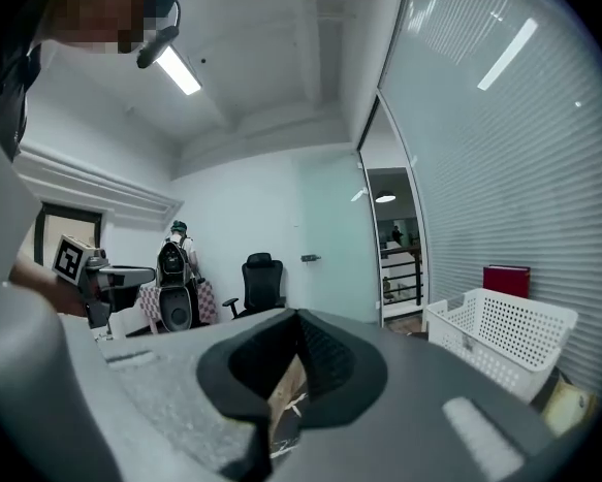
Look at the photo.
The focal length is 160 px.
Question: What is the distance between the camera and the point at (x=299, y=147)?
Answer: 2.034 m.

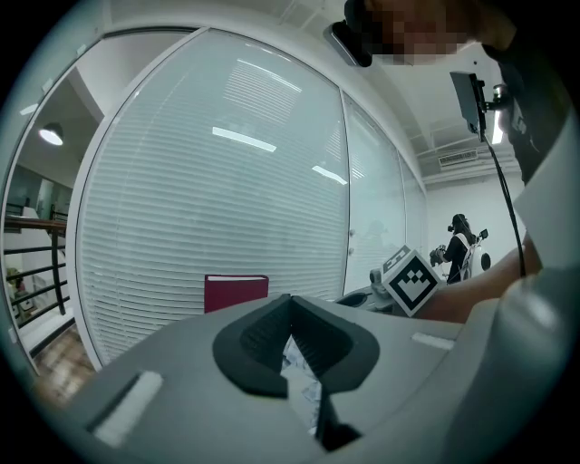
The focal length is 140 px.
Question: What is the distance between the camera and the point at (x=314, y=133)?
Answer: 0.623 m.

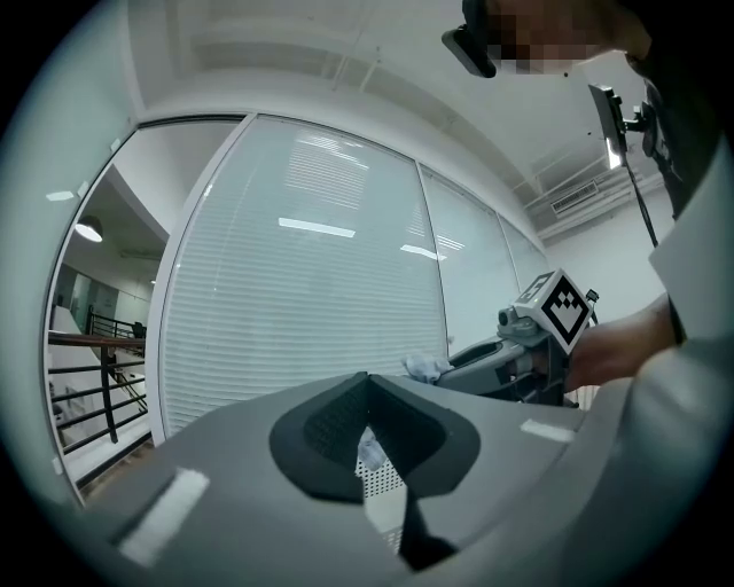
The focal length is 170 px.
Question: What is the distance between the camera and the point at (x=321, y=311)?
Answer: 0.581 m.

